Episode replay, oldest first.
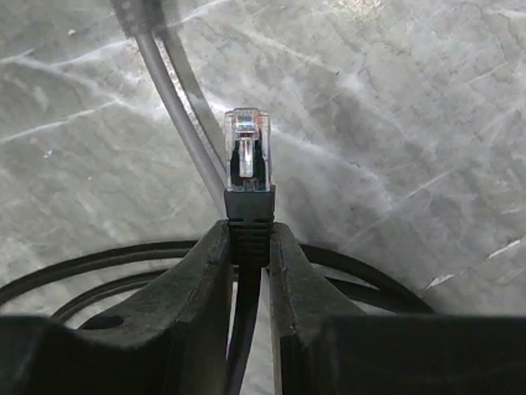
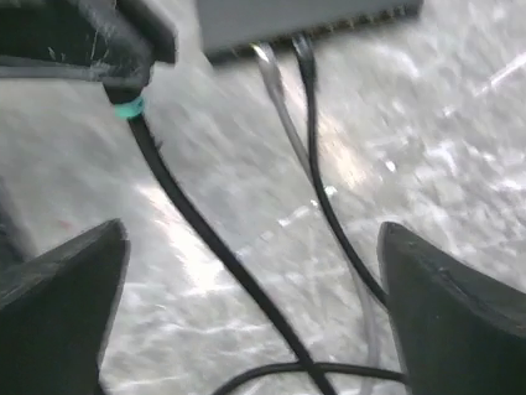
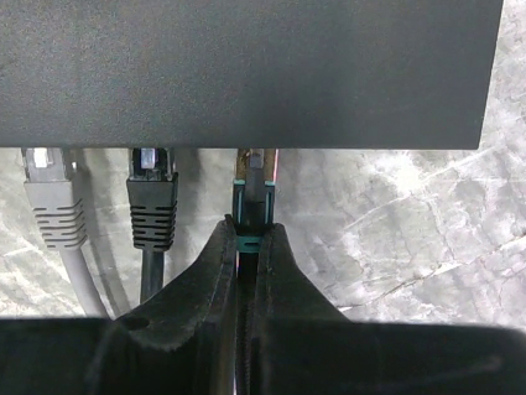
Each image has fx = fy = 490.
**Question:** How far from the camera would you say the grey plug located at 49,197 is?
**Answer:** It's 135 millimetres away.

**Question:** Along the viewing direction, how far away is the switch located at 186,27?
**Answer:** Approximately 109 millimetres.

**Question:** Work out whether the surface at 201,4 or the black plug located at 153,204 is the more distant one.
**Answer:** My answer is the black plug located at 153,204.

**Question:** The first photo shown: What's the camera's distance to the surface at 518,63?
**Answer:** Approximately 160 millimetres.

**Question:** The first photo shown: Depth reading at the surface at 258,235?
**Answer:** About 135 millimetres.

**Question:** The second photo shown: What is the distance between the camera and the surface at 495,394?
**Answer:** 75 millimetres, roughly.

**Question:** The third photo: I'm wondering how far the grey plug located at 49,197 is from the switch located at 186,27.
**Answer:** It's about 62 millimetres.

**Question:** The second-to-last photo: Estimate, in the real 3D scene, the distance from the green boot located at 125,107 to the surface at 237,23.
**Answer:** Roughly 204 millimetres.

